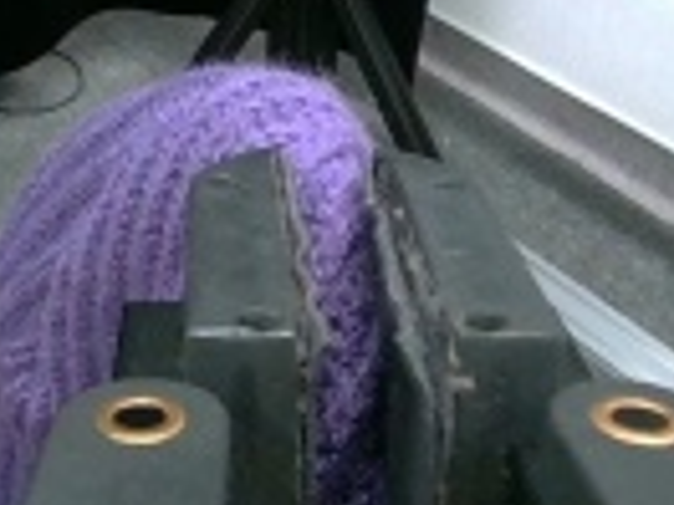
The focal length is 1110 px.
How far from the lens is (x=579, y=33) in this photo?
1.625 m

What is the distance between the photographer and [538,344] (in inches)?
3.14

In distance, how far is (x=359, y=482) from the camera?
3.78 inches

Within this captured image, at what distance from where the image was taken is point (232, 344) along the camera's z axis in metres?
0.078

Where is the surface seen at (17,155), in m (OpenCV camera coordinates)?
(-0.488, -0.147, 1.650)

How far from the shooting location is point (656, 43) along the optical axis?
153.4 cm

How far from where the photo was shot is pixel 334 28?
5.159ft

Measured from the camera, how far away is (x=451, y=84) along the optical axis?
71.60 inches

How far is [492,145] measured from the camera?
170.7cm

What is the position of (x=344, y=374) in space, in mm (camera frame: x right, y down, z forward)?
(0, 10, 97)
